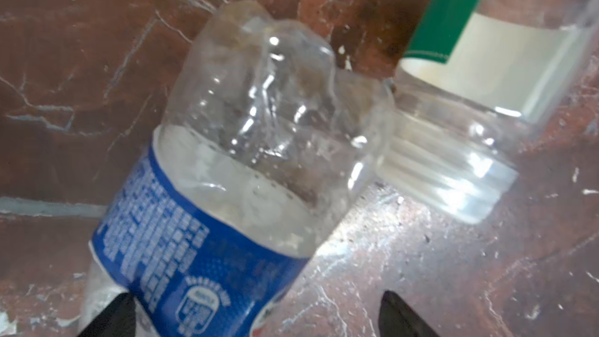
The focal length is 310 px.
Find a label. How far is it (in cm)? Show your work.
Position in the image: (209, 282)
Edges: (106, 213), (262, 323)
Size in the image = √((262 − 106)² + (323 − 213)²) = 191 px
Physical size ≈ 5.1 cm
Distance = focal length × physical size ÷ size in the image = 310 × 5.1 ÷ 191 = 8.3 cm
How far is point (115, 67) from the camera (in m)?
0.11
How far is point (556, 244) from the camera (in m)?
0.13
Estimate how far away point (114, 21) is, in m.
0.11
